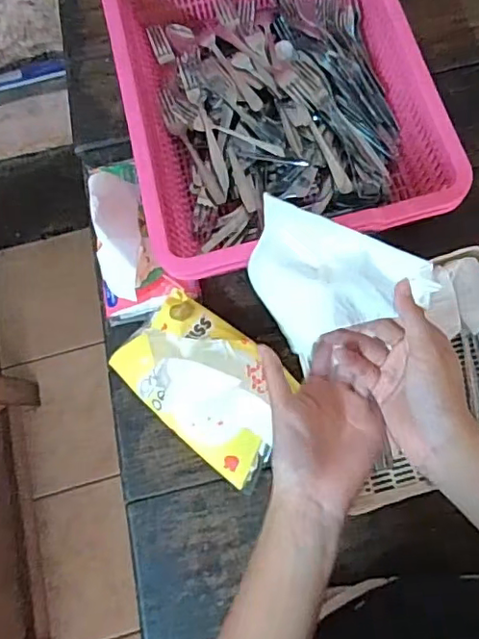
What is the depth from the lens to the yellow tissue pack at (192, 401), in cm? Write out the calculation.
Edge pixels: (137, 330), (270, 456)
True size across the view: about 18.7 cm
Size in pixels = sqrt((270 - 137)^2 + (456 - 330)^2) = 183 px
Focal length: about 570 px
Depth = focal length * true size / size in pixels = 570 * 18.7 / 183 = 58.2 cm
